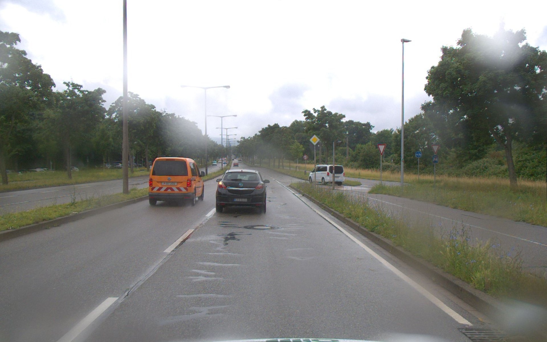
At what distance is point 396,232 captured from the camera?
9364 millimetres

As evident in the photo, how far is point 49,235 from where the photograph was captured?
32.7 feet

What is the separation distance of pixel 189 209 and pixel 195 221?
3467 millimetres

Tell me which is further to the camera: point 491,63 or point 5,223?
point 491,63

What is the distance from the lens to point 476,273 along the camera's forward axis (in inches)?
230

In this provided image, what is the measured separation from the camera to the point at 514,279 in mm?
5255

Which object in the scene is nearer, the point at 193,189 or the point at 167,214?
the point at 167,214

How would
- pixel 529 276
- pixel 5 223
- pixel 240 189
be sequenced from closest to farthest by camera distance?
pixel 529 276
pixel 5 223
pixel 240 189

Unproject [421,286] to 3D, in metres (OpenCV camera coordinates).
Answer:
(1.90, 1.50, 6.10)

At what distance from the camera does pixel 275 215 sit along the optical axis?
1446cm

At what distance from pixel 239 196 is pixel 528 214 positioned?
8173 mm

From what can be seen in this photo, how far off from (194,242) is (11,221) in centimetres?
453

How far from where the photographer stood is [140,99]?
237 feet

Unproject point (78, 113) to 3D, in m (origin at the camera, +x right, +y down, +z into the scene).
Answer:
(-19.19, -5.06, 44.16)

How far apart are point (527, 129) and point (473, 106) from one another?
812 cm

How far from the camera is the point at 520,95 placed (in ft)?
99.2

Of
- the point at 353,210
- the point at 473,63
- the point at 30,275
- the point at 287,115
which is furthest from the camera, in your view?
the point at 473,63

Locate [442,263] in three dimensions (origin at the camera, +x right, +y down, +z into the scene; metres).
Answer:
(2.43, 1.34, 6.79)

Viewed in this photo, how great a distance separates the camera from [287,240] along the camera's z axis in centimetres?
978

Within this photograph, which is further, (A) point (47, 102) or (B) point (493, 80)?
(A) point (47, 102)

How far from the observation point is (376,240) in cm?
996

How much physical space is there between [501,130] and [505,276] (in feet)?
117

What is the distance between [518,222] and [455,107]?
76.2 feet
